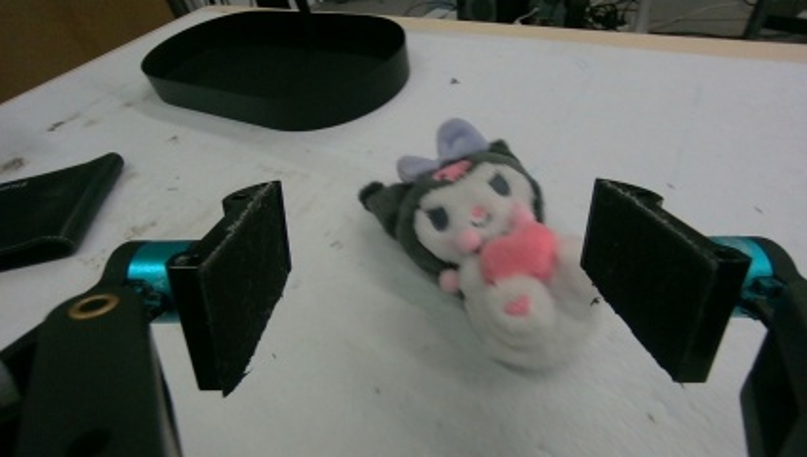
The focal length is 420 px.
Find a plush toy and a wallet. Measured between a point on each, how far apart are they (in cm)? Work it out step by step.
Plush toy: at (461, 214), depth: about 16.8 cm
Wallet: at (52, 202), depth: about 28.9 cm
Gap in the image plane: about 27.1 cm
Depth gap = 28.9 - 16.8 = 12.1 cm
Distance = sqrt(gap in the image plane^2 + depth gap^2) = sqrt(27.1^2 + 12.1^2) = 29.7 cm
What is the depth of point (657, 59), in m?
0.313
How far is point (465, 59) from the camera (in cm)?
36.8
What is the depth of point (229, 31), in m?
0.489
